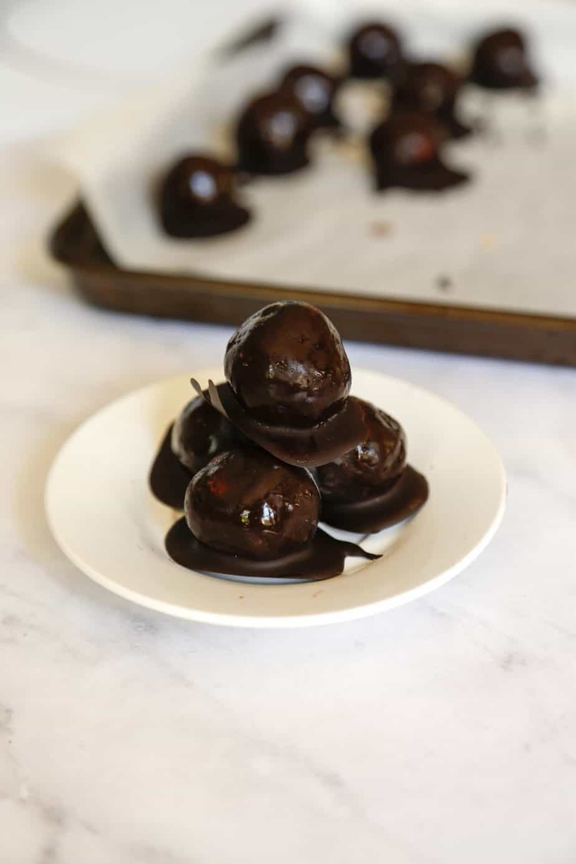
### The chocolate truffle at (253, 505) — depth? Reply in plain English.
Its depth is about 403 mm.

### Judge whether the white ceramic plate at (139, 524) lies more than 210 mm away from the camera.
yes

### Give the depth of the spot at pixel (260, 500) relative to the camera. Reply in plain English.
It's 403 mm away.

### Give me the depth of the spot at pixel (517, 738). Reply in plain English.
About 386 mm from the camera.

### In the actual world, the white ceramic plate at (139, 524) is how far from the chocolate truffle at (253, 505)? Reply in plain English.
Estimated: 50 mm.

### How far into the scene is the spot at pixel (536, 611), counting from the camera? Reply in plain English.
The depth is 426 mm.

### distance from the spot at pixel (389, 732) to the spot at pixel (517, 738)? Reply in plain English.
roughly 36 mm

